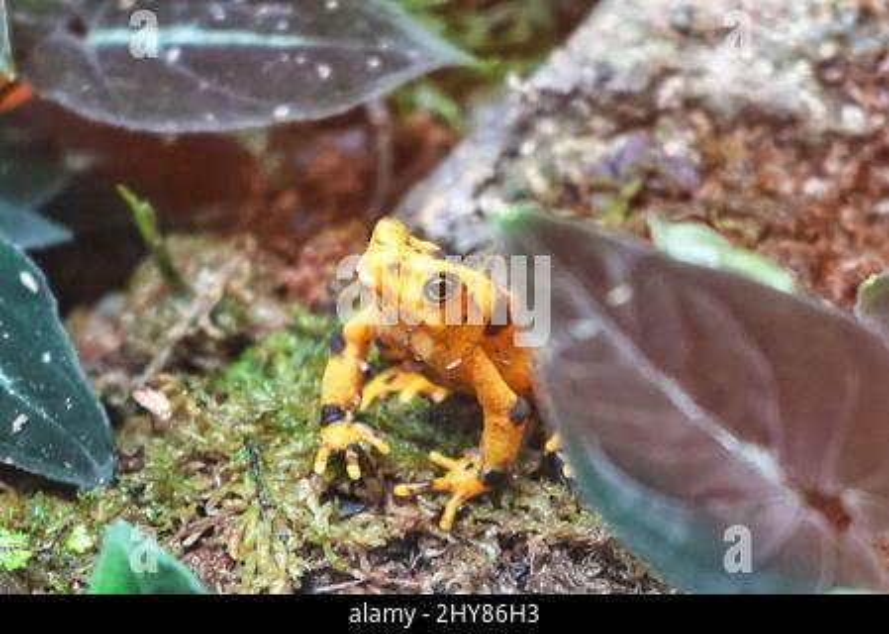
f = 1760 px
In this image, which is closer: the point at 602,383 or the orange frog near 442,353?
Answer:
The point at 602,383
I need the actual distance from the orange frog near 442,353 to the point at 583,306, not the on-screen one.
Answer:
3.4 cm
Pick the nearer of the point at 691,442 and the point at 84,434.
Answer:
The point at 691,442
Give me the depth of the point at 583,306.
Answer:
17.2 cm
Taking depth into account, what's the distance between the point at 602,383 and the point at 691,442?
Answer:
1.2 cm
